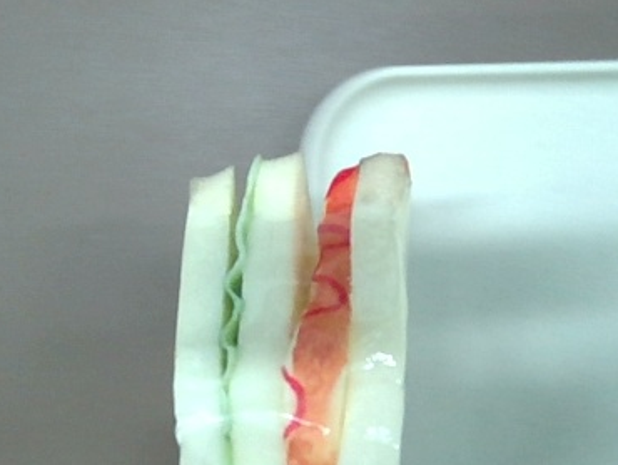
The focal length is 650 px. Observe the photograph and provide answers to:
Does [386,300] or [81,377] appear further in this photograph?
[81,377]

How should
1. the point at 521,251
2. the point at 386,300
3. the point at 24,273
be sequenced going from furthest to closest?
the point at 24,273, the point at 521,251, the point at 386,300

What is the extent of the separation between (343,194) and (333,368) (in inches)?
1.50

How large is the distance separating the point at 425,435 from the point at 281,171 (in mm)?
144

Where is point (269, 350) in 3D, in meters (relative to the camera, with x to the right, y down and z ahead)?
(-0.008, 0.024, 0.130)

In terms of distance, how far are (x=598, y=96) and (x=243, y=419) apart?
17.7cm

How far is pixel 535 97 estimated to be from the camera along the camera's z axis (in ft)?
0.757

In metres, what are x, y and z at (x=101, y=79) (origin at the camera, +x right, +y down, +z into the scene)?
(-0.076, -0.056, 0.249)

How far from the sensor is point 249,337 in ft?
0.434

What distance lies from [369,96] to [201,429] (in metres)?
0.147

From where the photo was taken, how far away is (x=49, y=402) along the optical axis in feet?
0.867

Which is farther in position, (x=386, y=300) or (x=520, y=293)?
(x=520, y=293)

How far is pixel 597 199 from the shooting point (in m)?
0.232

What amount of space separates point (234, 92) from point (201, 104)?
0.043ft

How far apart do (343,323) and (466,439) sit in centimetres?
14.3

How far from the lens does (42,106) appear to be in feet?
0.826

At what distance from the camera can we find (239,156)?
247mm

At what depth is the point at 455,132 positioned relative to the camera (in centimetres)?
23.4

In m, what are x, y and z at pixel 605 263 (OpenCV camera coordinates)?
(0.110, 0.011, 0.234)

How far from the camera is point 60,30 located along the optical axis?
24.8cm

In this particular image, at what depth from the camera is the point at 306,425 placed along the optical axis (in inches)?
4.83

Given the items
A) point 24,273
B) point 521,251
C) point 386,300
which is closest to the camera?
point 386,300
